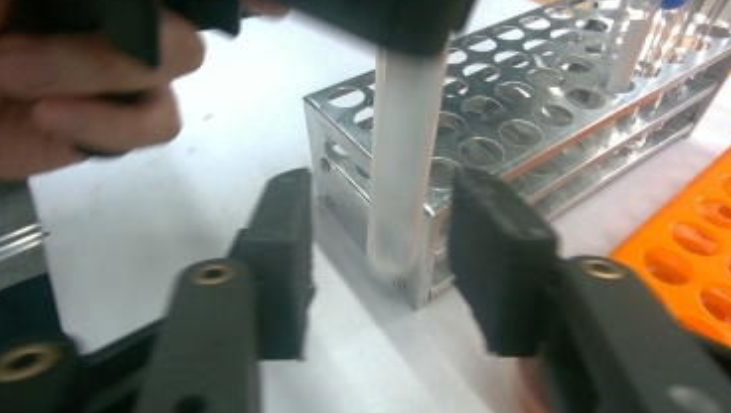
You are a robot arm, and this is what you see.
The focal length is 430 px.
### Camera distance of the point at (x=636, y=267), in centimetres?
about 17.5 centimetres

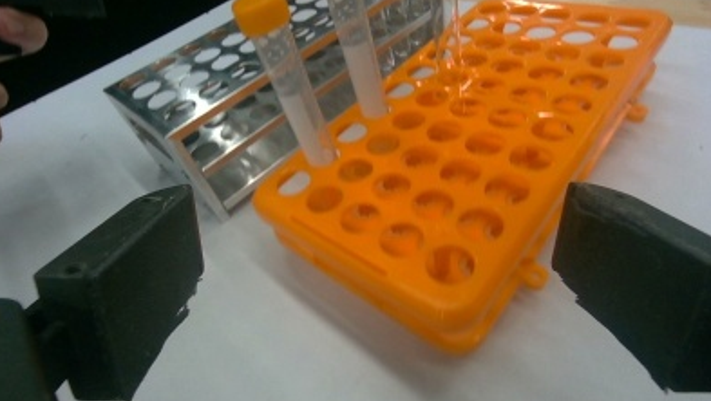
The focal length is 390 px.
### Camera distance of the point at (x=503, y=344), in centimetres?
about 17.2 centimetres

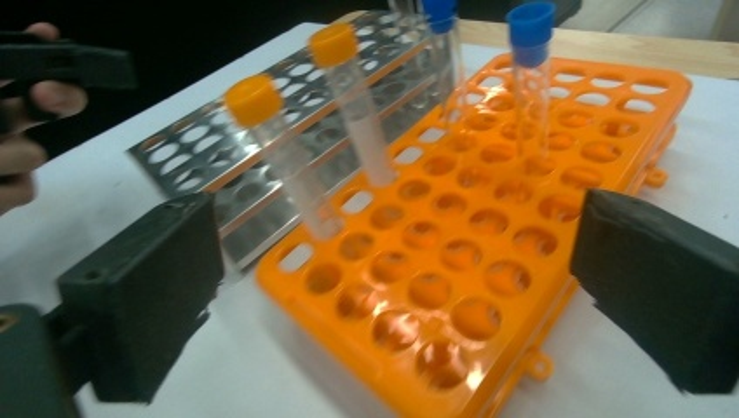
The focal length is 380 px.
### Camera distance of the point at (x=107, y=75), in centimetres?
about 25.4 centimetres

